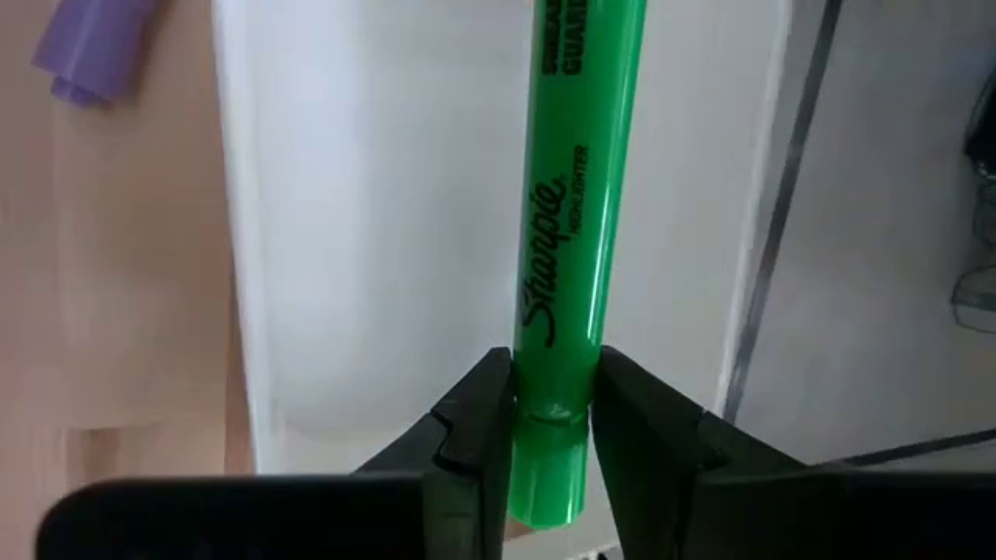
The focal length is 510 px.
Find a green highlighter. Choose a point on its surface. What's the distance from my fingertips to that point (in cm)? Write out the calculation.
Where the fingertips would meet: at (556, 366), depth ≈ 10.9 cm
Green highlighter: at (585, 30), depth ≈ 7.5 cm
Forward = object depth - fingertip depth = 7.5 - 10.9 = -3.4 cm
Right of the fingertips ≈ 0.1 cm
Down from the fingertips ≈ -5.6 cm
Total distance = sqrt(forward^2 + right^2 + down^2) = sqrt((-3.4)^2 + 0.1^2 + (-5.6)^2) = 6.6 cm
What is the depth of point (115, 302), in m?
0.153
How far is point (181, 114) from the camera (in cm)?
14.8
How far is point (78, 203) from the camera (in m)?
0.143
